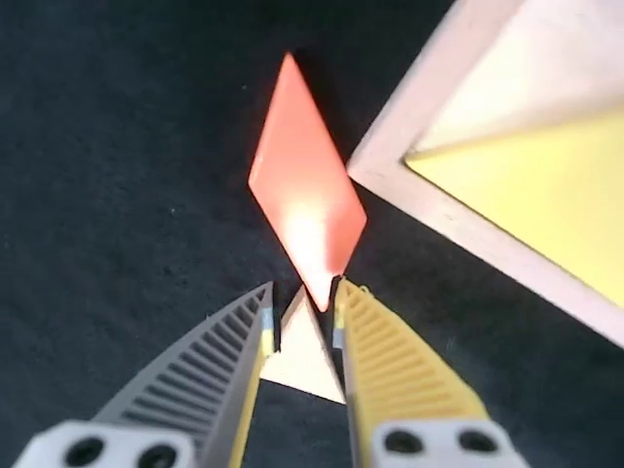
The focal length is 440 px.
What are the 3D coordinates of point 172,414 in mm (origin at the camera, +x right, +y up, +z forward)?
(-23, -34, 80)

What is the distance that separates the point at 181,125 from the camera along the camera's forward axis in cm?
12.1

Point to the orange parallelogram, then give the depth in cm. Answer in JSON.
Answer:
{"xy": [304, 195], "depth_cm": 12.4}

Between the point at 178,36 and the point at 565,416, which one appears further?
the point at 565,416

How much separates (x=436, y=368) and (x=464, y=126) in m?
0.062

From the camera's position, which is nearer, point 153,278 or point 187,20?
point 187,20

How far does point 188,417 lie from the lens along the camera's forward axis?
80 millimetres

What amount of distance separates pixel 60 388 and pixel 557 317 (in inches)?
6.93

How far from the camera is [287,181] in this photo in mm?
122

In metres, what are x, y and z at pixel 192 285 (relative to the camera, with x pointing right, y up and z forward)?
(-0.035, -0.018, 0.144)

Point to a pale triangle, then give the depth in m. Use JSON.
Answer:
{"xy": [300, 356], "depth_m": 0.149}

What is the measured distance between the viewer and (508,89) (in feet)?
0.368

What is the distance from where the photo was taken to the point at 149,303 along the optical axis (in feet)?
0.485

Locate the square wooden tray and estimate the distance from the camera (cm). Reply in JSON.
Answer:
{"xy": [468, 219], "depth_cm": 12.6}

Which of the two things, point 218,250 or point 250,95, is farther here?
point 218,250

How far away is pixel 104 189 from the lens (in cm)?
13.0

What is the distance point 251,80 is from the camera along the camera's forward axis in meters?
0.115

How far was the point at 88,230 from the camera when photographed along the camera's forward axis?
0.136 meters
